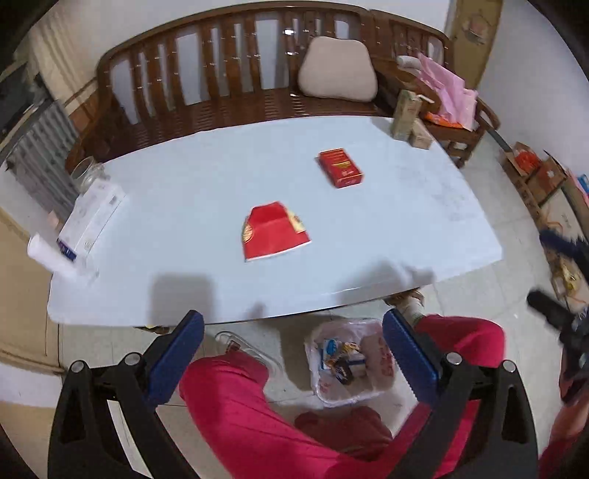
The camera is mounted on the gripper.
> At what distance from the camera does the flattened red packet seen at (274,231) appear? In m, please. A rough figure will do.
The camera is 0.34 m from the flattened red packet seen at (274,231).
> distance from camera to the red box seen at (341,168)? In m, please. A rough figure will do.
The camera is 0.41 m from the red box seen at (341,168).
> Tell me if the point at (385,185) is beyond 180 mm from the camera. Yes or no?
Yes.
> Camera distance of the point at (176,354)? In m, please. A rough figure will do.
About 0.08 m.
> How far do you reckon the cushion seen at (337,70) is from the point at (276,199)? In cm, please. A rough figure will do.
100 cm
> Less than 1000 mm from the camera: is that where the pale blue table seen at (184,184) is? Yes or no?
Yes.
